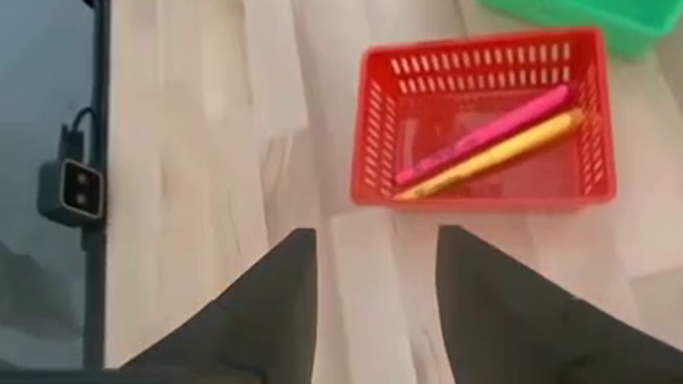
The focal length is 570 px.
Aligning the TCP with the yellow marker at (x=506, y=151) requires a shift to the right.
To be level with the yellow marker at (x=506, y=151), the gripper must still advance 0.26 metres.
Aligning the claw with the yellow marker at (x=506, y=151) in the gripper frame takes 0.11 metres right and 0.08 metres down.
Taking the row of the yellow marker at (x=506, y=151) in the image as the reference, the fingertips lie below it.
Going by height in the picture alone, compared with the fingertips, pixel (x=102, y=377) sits lower.
